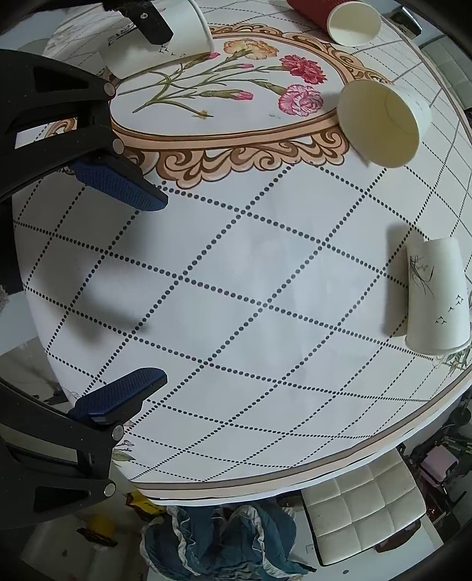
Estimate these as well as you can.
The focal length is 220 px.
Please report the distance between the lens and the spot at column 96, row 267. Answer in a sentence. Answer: The camera is separated from the spot at column 96, row 267 by 0.152 m.
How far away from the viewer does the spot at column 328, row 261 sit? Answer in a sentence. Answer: The scene depth at the spot at column 328, row 261 is 0.152 m.
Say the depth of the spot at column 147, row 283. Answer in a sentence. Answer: The z-distance from the camera to the spot at column 147, row 283 is 0.154 m.
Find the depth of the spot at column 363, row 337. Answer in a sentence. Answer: Looking through the camera, the spot at column 363, row 337 is about 0.162 m away.
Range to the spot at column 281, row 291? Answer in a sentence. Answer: The depth of the spot at column 281, row 291 is 0.155 m.
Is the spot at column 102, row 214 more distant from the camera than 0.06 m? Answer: yes
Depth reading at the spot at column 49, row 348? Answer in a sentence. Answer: The depth of the spot at column 49, row 348 is 0.163 m.
